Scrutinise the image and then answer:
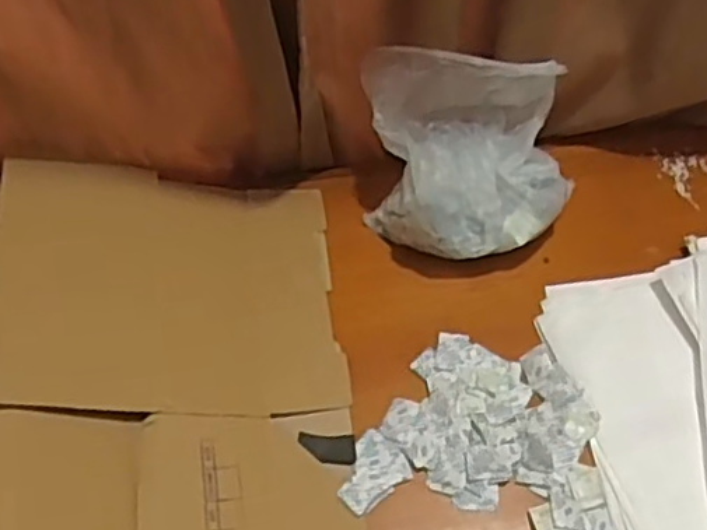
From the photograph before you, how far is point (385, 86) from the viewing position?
0.823 meters

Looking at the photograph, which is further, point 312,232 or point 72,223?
point 312,232

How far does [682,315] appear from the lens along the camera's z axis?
786 millimetres

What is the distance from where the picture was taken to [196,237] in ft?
2.834

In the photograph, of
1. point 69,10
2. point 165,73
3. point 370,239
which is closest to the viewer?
point 69,10

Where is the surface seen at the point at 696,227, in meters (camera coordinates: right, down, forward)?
(0.379, -0.042, 0.886)

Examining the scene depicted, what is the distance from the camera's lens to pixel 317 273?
2.907 feet

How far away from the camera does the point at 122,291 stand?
2.641 feet

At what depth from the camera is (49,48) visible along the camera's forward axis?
2.352ft

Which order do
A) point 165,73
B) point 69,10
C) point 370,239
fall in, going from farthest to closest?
1. point 370,239
2. point 165,73
3. point 69,10

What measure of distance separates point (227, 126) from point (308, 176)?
0.121 meters

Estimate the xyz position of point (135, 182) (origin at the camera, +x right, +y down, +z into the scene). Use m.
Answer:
(-0.218, -0.082, 0.862)

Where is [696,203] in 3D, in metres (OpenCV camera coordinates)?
(0.385, -0.069, 0.901)

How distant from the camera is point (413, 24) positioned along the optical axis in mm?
799

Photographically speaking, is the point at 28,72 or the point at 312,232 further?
the point at 312,232

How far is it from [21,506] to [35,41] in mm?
373

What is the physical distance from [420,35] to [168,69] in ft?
0.776

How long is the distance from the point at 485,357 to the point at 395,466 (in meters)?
0.137

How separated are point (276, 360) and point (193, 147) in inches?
9.22

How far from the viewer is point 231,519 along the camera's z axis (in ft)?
2.290

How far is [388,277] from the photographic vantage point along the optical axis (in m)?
0.860

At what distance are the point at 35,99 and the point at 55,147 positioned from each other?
61 millimetres

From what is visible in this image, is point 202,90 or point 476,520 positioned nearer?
point 476,520
